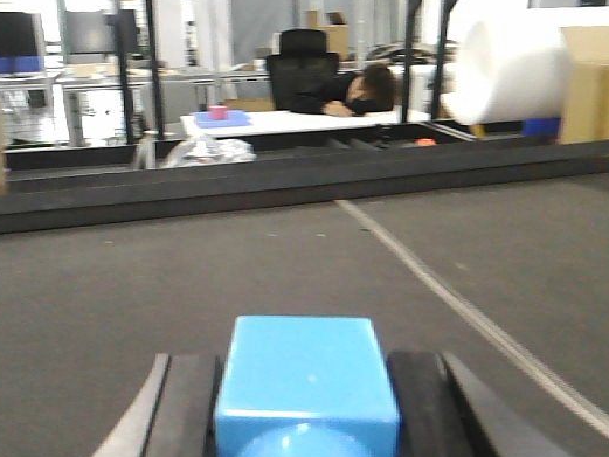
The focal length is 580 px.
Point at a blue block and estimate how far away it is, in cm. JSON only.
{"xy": [308, 420], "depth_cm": 8.9}
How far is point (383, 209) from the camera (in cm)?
119.0
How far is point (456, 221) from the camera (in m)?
1.103
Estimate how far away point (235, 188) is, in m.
1.197
